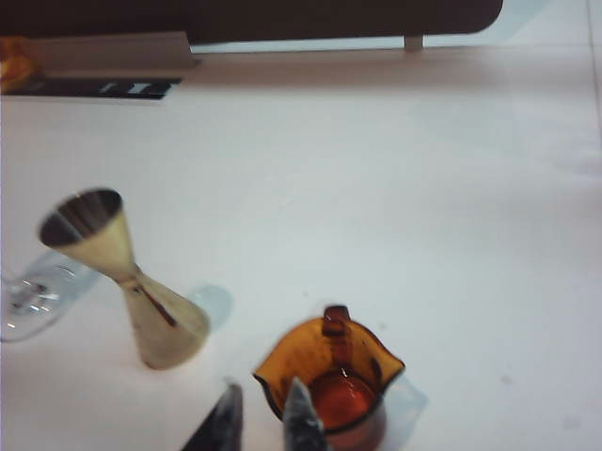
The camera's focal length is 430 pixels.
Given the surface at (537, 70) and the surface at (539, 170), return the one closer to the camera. The surface at (539, 170).
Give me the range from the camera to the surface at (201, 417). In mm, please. About 260mm.
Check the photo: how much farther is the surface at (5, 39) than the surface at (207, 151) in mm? About 294mm.
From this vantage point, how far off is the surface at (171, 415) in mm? About 264mm.
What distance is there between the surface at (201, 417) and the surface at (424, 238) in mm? About 201mm.
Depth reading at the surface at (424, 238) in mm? About 331mm.
